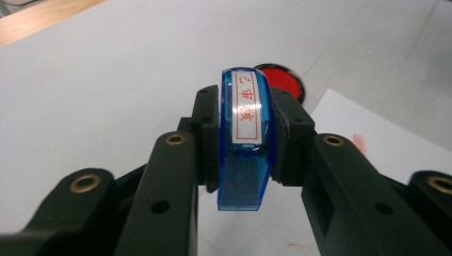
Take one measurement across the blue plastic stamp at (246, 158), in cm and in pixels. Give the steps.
Actual size ≈ 7.1 cm
Opposite edges: (245, 211), (250, 68)
Apparent size = √((250 − 245)² + (211 − 68)²) = 143 px
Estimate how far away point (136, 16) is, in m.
0.324
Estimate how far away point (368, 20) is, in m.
0.355
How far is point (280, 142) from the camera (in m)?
0.091
